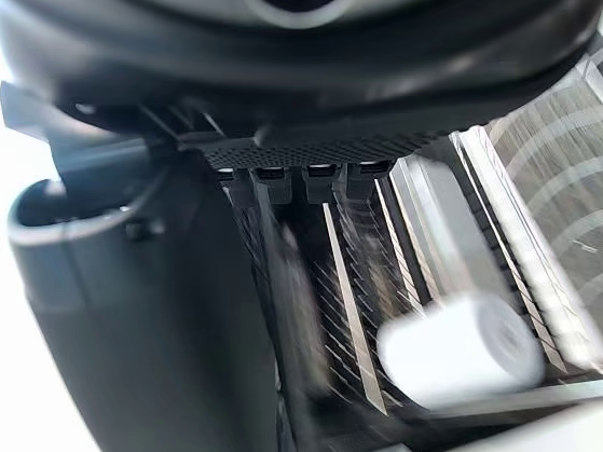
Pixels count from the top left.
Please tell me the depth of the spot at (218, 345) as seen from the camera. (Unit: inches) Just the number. 2.4
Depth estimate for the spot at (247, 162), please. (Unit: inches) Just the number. 3.4
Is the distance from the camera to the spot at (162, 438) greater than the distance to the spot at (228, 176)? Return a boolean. false
